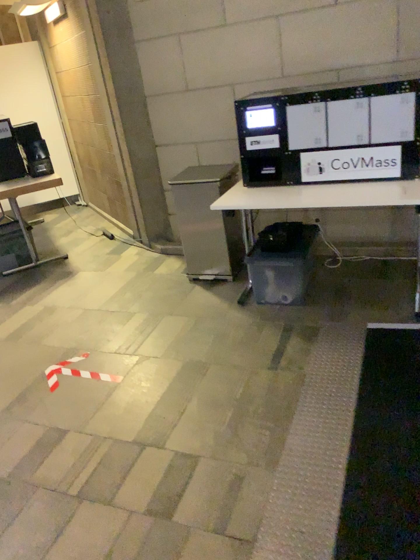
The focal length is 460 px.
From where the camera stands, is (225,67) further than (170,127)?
No

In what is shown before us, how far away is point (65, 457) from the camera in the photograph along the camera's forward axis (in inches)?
79.6

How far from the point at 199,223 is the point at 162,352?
1.04 meters

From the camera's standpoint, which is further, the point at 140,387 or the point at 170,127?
the point at 170,127

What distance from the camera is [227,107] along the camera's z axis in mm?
3592

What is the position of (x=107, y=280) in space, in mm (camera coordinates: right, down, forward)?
(-818, 49, 3717)

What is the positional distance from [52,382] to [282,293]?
1448 millimetres

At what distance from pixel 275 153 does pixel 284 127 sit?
0.16m

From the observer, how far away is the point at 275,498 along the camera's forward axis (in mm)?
1677

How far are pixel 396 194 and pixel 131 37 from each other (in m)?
2.44

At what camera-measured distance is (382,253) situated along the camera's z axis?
3.37 m

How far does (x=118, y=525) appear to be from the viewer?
1.68 m

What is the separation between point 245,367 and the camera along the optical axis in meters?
2.43

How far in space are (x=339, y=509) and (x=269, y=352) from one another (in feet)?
3.33

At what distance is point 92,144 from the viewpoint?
4887 millimetres

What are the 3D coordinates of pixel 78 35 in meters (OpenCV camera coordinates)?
(-1.14, -2.09, 4.04)

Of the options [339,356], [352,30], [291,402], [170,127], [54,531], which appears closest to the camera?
[54,531]

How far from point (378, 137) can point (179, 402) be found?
1738 mm

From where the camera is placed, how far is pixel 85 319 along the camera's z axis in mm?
3156

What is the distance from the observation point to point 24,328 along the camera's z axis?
3.18m

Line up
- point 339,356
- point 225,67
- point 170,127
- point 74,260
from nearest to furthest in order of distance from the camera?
point 339,356 < point 225,67 < point 170,127 < point 74,260

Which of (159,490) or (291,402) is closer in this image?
(159,490)

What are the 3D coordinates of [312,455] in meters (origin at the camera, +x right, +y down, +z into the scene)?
(0.41, 0.71, 1.82)
